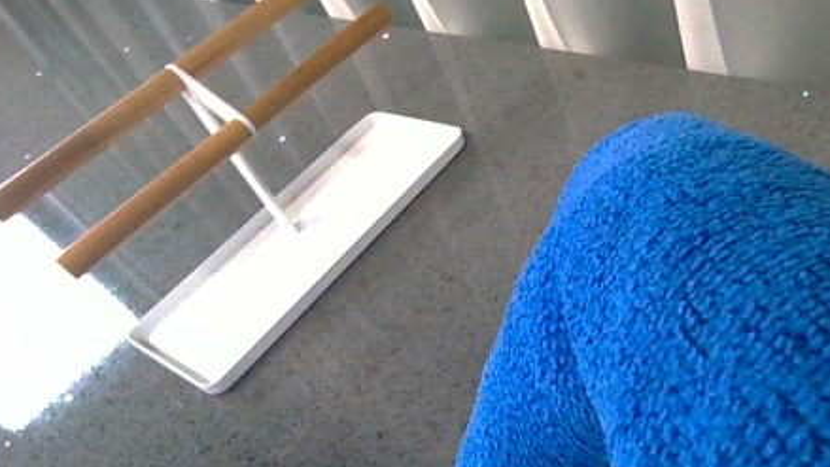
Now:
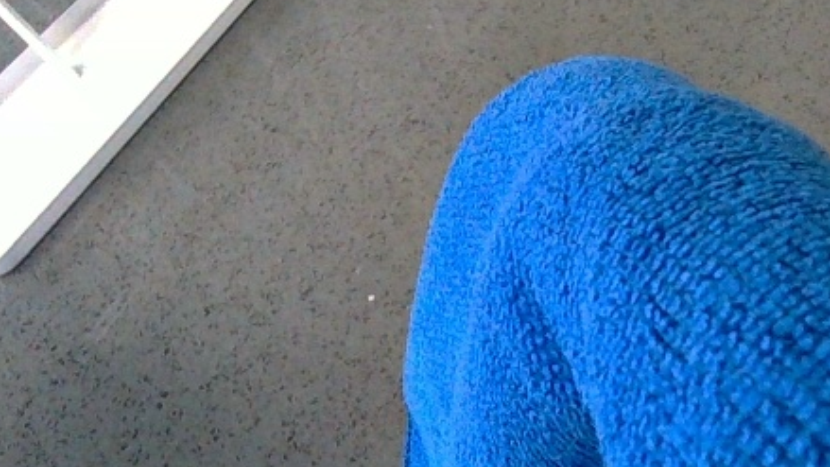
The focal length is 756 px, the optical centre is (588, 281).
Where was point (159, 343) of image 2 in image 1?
[337, 461]
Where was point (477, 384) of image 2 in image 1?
moved
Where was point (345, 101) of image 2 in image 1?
[511, 256]
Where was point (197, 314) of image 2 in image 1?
[371, 438]
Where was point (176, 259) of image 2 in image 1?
[358, 388]
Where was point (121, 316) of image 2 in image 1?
[308, 435]
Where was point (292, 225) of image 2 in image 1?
[458, 363]
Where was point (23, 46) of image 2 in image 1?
[258, 207]
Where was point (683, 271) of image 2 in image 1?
moved
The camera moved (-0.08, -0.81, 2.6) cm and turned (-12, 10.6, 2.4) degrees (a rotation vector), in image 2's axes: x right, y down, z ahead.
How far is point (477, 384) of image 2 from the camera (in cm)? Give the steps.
In image 1: it moved, so can't triangulate
Depth ≈ 10.7 cm
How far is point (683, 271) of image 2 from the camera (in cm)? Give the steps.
In image 1: it moved, so can't triangulate
Depth ≈ 7.2 cm
